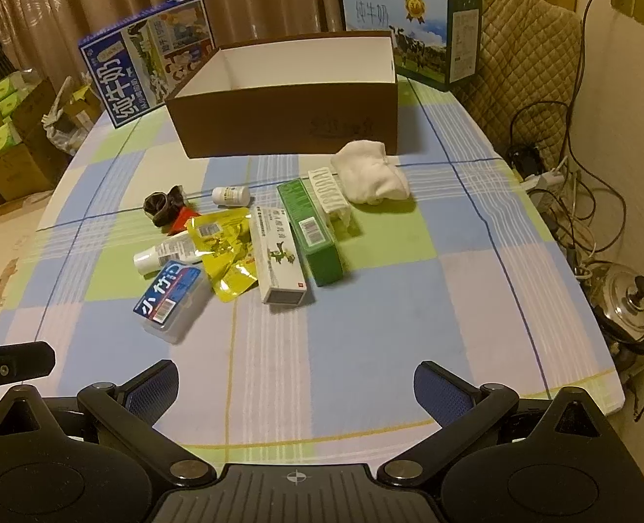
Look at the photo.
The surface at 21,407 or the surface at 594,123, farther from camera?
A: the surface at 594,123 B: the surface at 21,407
A
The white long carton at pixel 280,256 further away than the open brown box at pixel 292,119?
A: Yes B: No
B
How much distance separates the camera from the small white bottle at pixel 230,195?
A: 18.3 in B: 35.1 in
A
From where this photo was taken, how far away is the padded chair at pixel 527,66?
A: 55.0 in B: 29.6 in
B
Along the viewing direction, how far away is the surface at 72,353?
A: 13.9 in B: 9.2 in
A
